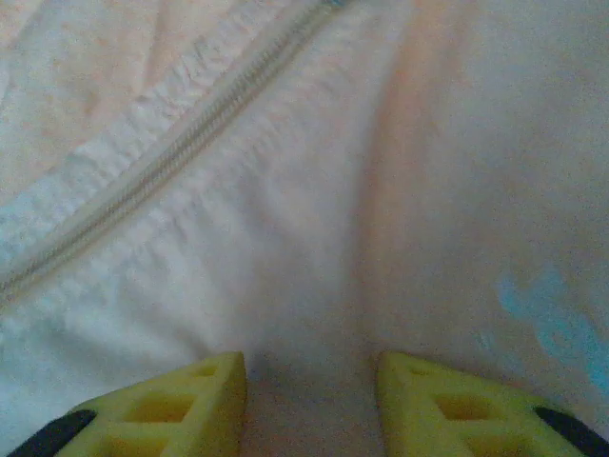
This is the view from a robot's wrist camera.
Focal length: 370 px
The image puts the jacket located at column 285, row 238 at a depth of 9.9cm.
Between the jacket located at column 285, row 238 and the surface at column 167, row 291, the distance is 3.7cm.
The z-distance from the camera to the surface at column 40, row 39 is 12.4cm.
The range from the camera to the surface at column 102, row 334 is 10.5cm.
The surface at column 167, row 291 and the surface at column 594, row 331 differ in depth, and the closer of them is the surface at column 594, row 331.
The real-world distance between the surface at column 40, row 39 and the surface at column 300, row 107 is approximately 9.7cm.
